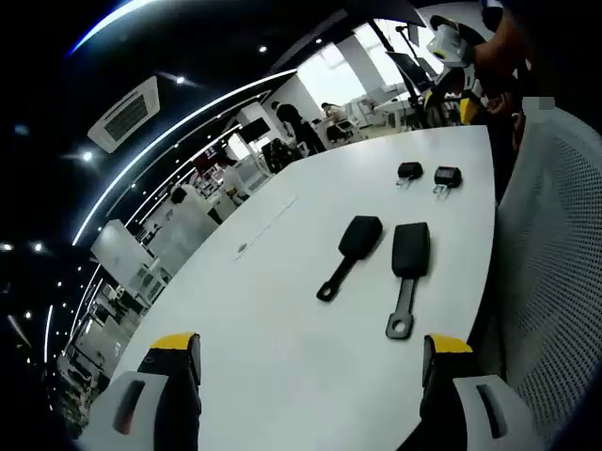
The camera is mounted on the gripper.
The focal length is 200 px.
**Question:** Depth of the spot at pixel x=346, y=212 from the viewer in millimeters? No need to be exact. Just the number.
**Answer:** 417

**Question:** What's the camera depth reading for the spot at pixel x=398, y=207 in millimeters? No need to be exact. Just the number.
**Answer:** 336

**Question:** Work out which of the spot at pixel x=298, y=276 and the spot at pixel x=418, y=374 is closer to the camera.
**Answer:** spot at pixel x=418, y=374

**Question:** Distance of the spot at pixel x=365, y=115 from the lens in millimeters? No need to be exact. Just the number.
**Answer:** 3592

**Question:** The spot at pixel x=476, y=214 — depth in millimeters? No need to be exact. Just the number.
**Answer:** 219

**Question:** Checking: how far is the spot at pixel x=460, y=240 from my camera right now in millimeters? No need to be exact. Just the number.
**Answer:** 214

